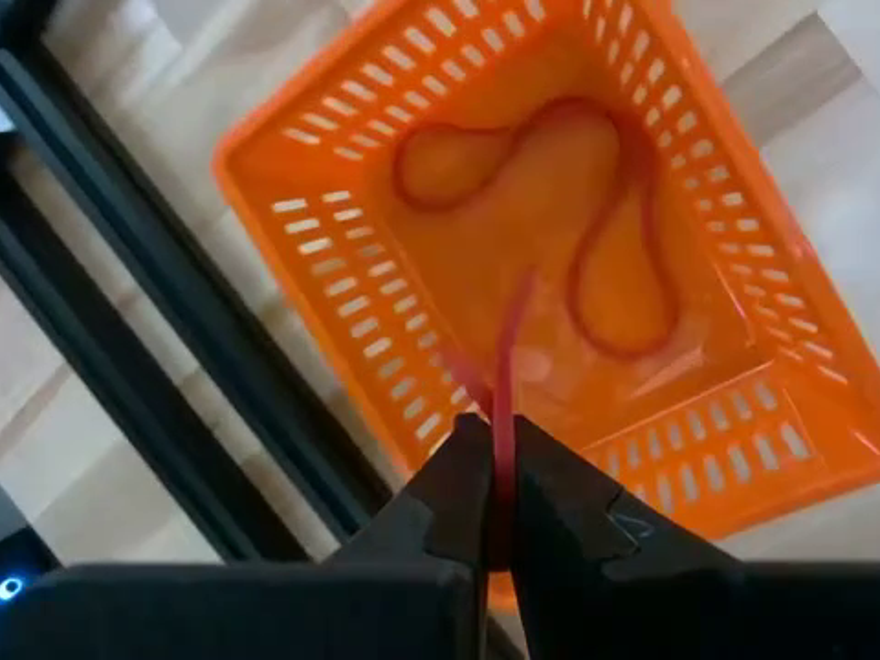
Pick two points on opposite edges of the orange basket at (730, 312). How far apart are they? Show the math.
Physical span ≈ 11.3 cm
Edge pixels: (354, 402), (761, 165)
Apparent span = √((761 - 354)² + (402 - 165)²) = 471 px
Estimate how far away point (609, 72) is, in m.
0.172
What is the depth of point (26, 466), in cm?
29.4
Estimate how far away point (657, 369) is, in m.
0.191
